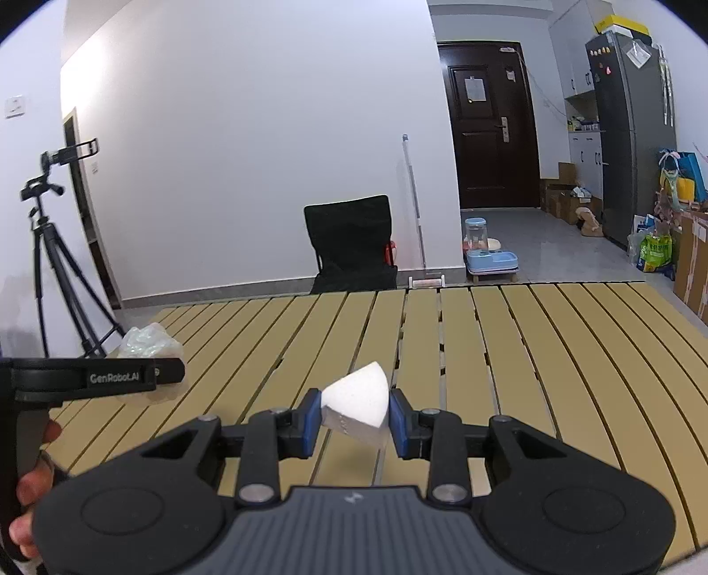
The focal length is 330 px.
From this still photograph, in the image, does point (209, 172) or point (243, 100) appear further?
point (209, 172)

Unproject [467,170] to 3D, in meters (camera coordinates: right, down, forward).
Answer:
(1.318, -1.787, 3.466)

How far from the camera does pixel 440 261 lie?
70.53 inches

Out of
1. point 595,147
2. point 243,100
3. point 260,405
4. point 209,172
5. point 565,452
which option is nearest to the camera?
point 565,452

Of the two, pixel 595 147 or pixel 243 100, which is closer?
pixel 243 100

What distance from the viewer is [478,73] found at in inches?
111.91

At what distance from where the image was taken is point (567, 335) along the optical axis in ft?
1.345

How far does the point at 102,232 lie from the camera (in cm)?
221.3

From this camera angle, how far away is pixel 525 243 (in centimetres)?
241.3

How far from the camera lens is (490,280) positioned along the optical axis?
179.0 cm

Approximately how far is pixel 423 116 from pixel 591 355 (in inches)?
59.92

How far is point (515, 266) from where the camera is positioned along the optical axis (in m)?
1.704

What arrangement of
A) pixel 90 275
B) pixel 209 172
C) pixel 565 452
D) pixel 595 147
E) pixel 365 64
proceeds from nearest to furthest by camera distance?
pixel 565 452 < pixel 90 275 < pixel 365 64 < pixel 209 172 < pixel 595 147

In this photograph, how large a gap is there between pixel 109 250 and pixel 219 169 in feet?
4.896

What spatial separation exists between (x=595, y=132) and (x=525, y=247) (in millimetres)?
1736

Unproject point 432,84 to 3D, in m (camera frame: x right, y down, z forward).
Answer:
(0.385, -1.198, 1.324)

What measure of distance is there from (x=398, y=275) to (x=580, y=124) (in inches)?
123.10

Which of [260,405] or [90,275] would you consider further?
[90,275]

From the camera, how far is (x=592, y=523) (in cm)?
3.8

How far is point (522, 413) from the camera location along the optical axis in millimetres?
309

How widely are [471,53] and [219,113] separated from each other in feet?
10.145

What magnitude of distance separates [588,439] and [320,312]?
486 mm

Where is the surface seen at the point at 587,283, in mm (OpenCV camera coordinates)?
(460, -73, 534)
